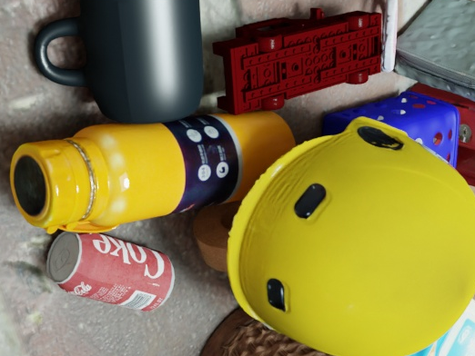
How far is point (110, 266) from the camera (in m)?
0.660
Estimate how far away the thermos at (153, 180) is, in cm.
66.2
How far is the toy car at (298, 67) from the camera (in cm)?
73.3
